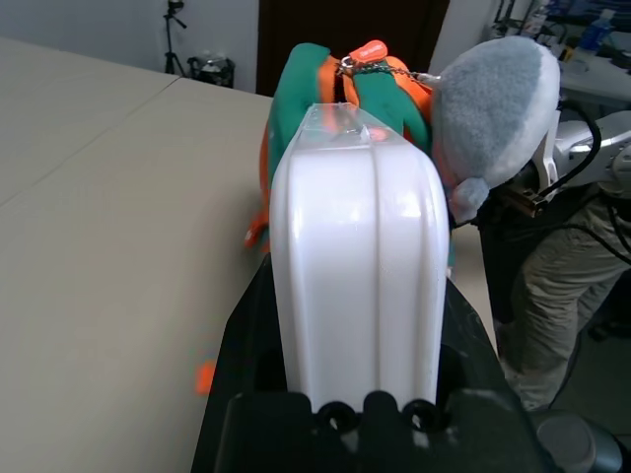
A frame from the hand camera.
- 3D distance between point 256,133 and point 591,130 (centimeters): 48
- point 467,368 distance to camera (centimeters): 7
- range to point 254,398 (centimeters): 6
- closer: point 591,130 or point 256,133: point 591,130
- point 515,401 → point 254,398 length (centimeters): 4
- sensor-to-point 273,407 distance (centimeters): 6
